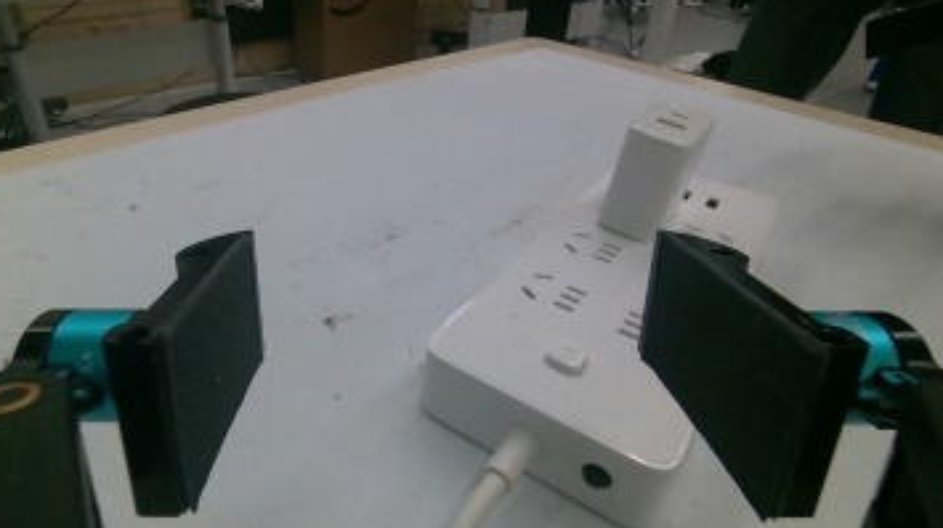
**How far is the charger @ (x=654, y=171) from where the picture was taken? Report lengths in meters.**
approximately 0.246 meters

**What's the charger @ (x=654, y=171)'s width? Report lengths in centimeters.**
approximately 3.0 centimeters

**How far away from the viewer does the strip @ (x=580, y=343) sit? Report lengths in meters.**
approximately 0.203 meters

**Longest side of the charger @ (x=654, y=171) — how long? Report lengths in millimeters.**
approximately 62 millimeters

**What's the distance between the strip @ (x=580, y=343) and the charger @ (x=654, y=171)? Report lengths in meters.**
approximately 0.092 meters

